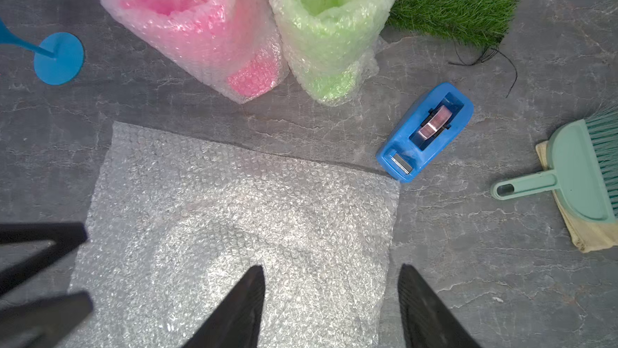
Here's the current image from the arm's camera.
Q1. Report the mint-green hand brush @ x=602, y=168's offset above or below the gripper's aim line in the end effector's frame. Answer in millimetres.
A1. 64 mm down

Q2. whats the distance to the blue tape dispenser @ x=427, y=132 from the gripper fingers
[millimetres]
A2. roughly 215 mm

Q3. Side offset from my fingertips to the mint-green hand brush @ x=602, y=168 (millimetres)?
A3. 337 mm right

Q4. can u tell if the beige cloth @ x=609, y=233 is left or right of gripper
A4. right

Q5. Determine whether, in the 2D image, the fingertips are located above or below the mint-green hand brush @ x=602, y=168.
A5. below

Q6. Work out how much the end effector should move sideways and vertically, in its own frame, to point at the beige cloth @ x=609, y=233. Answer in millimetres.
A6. 339 mm right / 128 mm down

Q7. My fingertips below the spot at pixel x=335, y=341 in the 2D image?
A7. no

